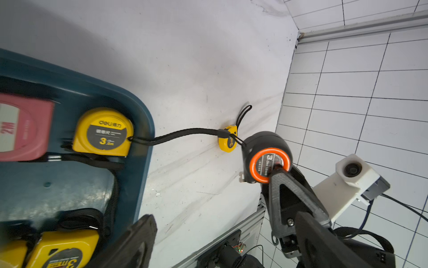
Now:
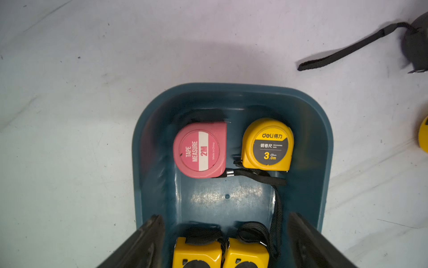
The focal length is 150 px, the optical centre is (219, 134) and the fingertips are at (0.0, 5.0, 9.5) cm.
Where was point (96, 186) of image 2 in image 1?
out of view
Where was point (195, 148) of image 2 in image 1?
out of view
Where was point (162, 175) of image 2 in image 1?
out of view
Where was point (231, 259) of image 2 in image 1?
[42, 252]
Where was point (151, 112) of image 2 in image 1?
out of view
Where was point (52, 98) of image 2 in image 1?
out of view
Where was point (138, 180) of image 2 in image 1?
out of view
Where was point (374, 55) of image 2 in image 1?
[200, 86]
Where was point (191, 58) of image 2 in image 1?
out of view
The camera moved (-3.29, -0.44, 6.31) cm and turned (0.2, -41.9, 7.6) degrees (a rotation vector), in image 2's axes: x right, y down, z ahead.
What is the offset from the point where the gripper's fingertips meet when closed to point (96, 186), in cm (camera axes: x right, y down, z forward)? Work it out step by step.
In image 1: out of view, so can't triangulate
Estimated depth ≈ 17.4 cm
Right of the camera ≈ -14.4 cm
Down from the camera ≈ 5.7 cm
From the fingertips = (right, down, depth) - fingertips = (-14.4, 5.7, 17.4) - (0.0, 5.0, 9.5) = (-14.4, 0.7, 7.9) cm
If I closed now, would that point be between the fingertips? no
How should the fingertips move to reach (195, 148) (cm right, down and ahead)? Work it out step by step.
In image 1: out of view, so can't triangulate
Estimated depth ≈ 15.4 cm
Right of the camera = (x - centre x) * depth / focal length = (195 - 219) * 15.4 / 150 = -2.5 cm
Down from the camera = (y - centre y) * depth / focal length = (148 - 134) * 15.4 / 150 = 1.4 cm
From the fingertips = (right, down, depth) - fingertips = (-2.5, 1.4, 15.4) - (0.0, 5.0, 9.5) = (-2.5, -3.6, 5.9) cm
If I closed now, would that point be between the fingertips? no
